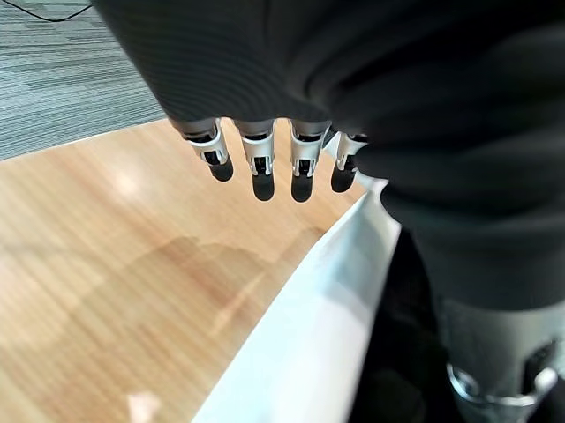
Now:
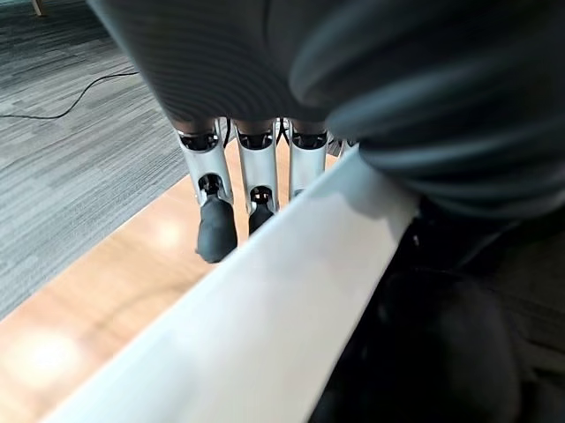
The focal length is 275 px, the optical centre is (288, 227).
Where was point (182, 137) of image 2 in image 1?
on the gripper
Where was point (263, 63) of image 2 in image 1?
on the gripper
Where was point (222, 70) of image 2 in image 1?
on the gripper
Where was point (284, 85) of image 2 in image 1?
on the gripper
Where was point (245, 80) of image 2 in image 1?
on the gripper
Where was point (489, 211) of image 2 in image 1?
on the gripper
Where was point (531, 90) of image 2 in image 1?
on the gripper
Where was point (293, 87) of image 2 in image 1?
on the gripper
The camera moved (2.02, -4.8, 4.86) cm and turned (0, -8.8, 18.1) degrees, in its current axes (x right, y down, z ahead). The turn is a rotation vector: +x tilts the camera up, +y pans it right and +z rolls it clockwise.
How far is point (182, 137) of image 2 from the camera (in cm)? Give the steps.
In image 1: it moves with the camera, so can't triangulate
Estimated depth: about 10.6 cm
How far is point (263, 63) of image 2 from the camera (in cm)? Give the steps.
In image 1: it moves with the camera, so can't triangulate
Estimated depth: about 6.4 cm
